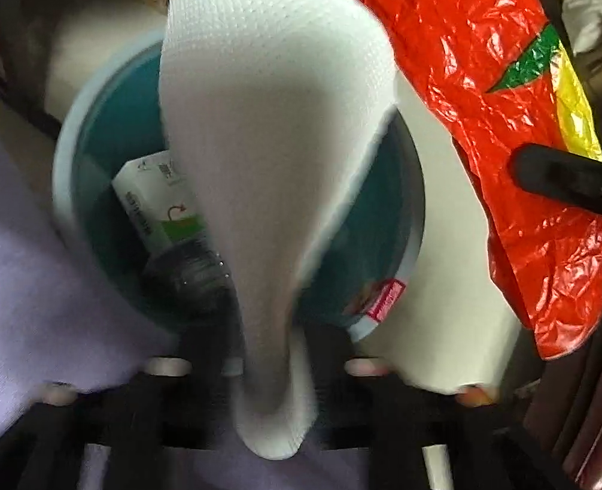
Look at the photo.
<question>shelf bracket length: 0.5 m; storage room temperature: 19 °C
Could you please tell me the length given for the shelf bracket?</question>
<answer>The shelf bracket's length is given as 0.5 m.</answer>
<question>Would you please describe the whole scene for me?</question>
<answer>A white, soft-looking sheet hangs from the gripper's dark jaws, above a round teal container with a small white and green box and a clear plastic item inside. A shiny red wrapper with green and yellow areas lies to the right, and purple fabric is visible on the left.</answer>
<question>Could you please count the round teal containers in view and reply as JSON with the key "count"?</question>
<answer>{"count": 1}</answer>
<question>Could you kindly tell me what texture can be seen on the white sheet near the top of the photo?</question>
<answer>It has a fine, dimpled texture.</answer>
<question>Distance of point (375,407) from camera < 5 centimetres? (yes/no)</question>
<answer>no</answer>
